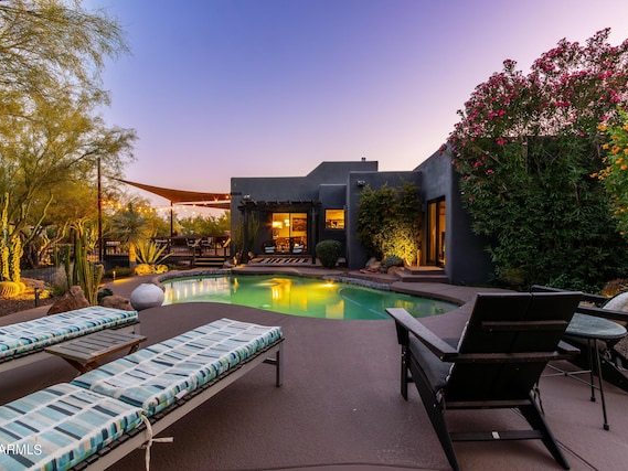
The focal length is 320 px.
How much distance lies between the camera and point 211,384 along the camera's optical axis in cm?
206

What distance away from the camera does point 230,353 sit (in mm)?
2307

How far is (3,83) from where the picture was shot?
436 centimetres

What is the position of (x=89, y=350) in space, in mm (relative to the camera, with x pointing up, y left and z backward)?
(-877, 1710, -2471)

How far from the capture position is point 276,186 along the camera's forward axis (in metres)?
14.0

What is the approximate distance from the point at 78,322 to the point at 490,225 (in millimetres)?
7520

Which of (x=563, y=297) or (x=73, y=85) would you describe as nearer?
(x=563, y=297)

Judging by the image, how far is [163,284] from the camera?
959cm

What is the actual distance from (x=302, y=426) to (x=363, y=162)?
15.2 meters

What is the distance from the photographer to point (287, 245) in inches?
584

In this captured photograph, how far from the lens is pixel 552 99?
6566mm

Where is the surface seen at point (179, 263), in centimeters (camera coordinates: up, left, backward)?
(-103, 501, -1203)

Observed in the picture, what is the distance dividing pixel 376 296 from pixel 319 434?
5.76m

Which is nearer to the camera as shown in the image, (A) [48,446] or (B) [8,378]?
(A) [48,446]

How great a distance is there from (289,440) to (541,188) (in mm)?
7294

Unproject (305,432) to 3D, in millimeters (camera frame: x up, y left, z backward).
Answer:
(-1310, 59, -2139)

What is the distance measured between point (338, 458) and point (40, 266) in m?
10.8

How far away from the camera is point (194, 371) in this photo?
79.5 inches

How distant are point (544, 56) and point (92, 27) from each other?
820 cm

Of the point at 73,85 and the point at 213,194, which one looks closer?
the point at 73,85

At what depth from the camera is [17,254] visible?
6628 millimetres

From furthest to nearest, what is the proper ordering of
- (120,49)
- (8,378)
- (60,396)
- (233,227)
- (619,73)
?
(233,227), (619,73), (120,49), (8,378), (60,396)

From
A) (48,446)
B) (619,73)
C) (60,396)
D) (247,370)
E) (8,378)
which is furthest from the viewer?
(619,73)
